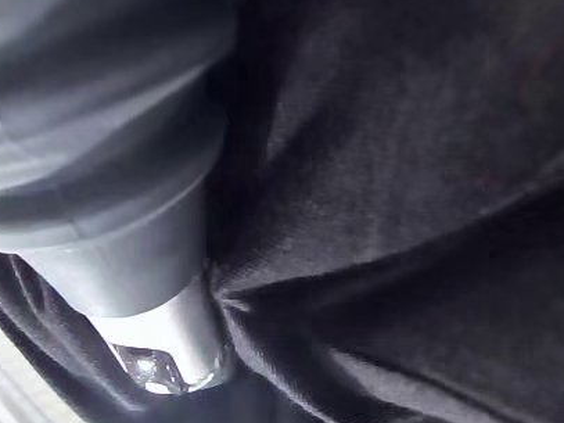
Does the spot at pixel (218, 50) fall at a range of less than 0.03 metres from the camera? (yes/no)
no
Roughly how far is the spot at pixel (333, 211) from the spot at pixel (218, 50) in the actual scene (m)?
0.029 metres
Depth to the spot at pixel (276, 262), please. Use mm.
69 millimetres
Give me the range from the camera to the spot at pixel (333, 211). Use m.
0.067 metres
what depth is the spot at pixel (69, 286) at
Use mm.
61 millimetres
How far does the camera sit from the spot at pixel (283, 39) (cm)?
6.8 centimetres
